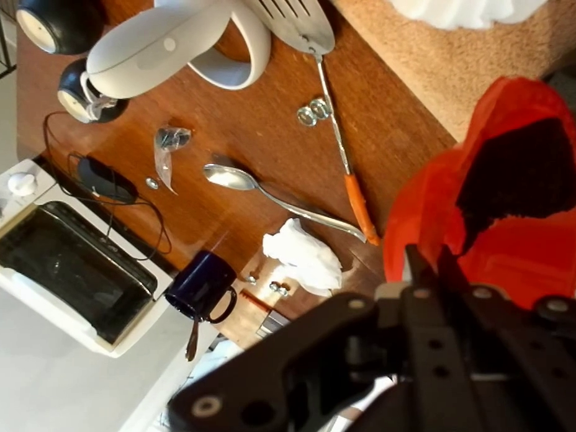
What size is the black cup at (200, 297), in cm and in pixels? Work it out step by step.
True span ≈ 11.1 cm
Opposite edges: (187, 316), (226, 263)
Apparent span = √((226 − 187)² + (316 − 263)²) = 66 px
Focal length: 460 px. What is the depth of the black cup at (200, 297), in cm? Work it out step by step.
Depth = focal length × true span / apparent span = 460 × 11.1 / 66 = 77.4 cm
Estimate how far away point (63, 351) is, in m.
1.648
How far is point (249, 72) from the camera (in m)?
0.389
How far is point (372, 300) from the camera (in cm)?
12.4
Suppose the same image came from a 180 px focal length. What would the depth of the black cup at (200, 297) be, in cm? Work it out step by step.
Depth = focal length × true span / apparent span = 180 × 11.1 / 66 = 30.3 cm
